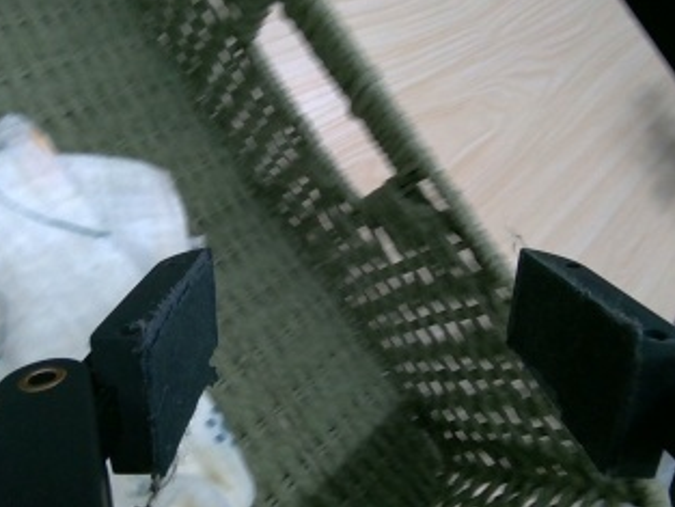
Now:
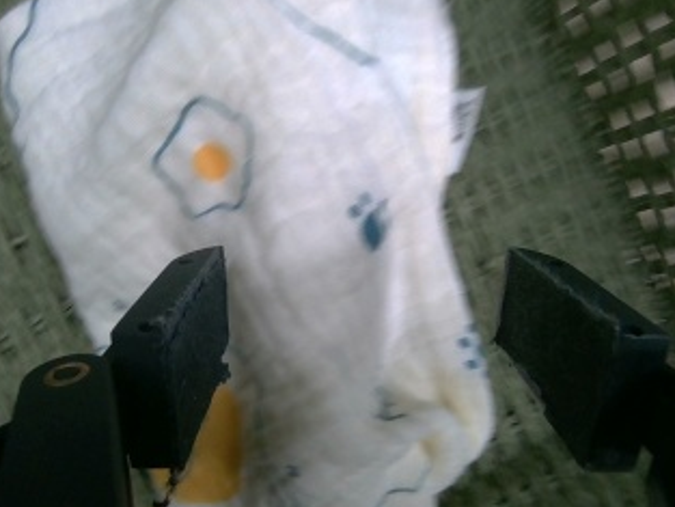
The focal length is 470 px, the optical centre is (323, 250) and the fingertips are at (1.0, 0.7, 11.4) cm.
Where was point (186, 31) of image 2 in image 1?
out of view
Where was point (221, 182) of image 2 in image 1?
out of view
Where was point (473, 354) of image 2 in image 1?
[219, 430]
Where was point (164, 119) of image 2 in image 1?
out of view
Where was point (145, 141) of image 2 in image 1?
out of view
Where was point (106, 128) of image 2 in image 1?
out of view
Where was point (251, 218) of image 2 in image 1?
[10, 367]
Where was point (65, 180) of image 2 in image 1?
out of view
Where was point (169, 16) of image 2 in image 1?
out of view
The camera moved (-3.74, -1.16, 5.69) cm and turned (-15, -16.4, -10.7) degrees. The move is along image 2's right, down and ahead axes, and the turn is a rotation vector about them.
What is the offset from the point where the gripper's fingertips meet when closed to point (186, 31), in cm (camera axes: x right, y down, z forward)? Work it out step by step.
Same point in image 1: out of view, so can't triangulate
Depth by eye ~ 11.2 cm
Right of the camera = (x - centre x) * depth / focal length = (186 - 323) * 11.2 / 470 = -3.3 cm
Down from the camera = (y - centre y) * depth / focal length = (31 - 250) * 11.2 / 470 = -5.2 cm
From the fingertips = (right, down, depth) - fingertips = (-3.3, -5.2, 11.2) - (1.0, 0.7, 11.4) = (-4.3, -5.9, -0.2) cm
Would closing now pinch that exact spot? no
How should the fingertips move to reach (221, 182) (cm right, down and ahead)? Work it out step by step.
Same point in image 1: out of view, so can't triangulate
Depth by eye ~ 10.6 cm
Right of the camera = (x - centre x) * depth / focal length = (221 - 323) * 10.6 / 470 = -2.3 cm
Down from the camera = (y - centre y) * depth / focal length = (182 - 250) * 10.6 / 470 = -1.5 cm
From the fingertips = (right, down, depth) - fingertips = (-2.3, -1.5, 10.6) - (1.0, 0.7, 11.4) = (-3.3, -2.2, -0.8) cm
Would closing now pinch that exact spot? no
